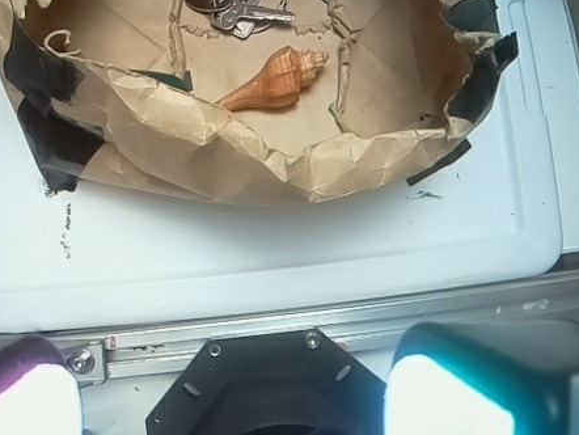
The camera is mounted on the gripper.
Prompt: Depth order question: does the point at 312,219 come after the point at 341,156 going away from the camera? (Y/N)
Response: Y.

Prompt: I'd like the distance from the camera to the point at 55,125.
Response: 8.0 inches.

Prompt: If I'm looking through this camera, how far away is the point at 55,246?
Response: 10.4 inches.

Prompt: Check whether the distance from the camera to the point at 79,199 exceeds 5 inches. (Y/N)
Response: Y.

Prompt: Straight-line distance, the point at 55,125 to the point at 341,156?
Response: 5.6 inches.

